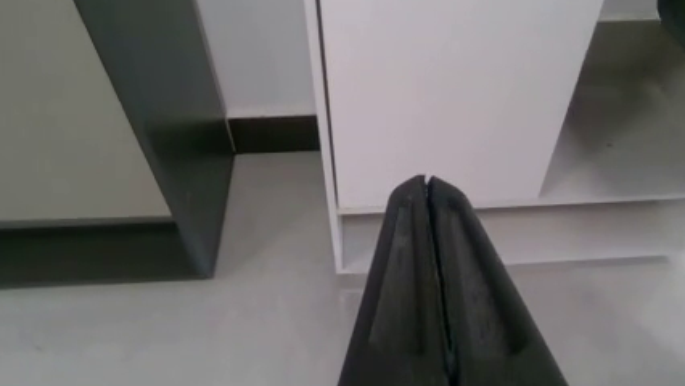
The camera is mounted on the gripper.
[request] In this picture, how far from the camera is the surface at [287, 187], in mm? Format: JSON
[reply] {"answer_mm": 677}
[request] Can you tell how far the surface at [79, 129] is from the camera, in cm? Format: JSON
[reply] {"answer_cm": 42.5}
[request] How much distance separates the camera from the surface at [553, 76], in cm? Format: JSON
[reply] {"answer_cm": 39.1}
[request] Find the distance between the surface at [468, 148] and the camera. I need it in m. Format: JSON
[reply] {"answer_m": 0.443}
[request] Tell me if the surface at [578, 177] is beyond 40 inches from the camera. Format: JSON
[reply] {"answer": false}
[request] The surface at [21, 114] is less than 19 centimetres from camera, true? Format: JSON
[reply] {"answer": false}
